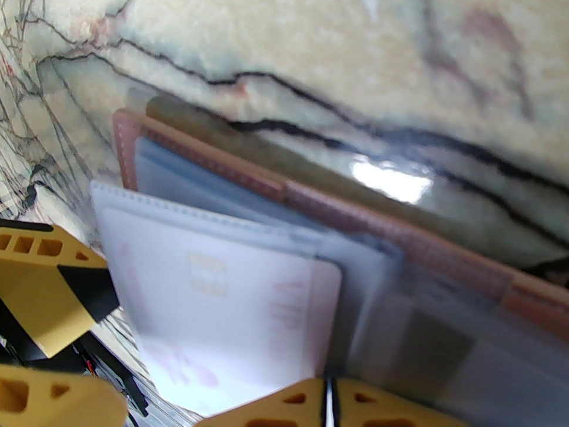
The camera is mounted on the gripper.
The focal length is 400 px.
Is it true that the part of the card holder @ (x=401, y=238) is anywhere but the right half of the image? Return JSON. -> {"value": "no"}
If we cropped this photo down to only its left half, would the part of the card holder @ (x=401, y=238) still be in it? Return JSON. -> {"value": "no"}
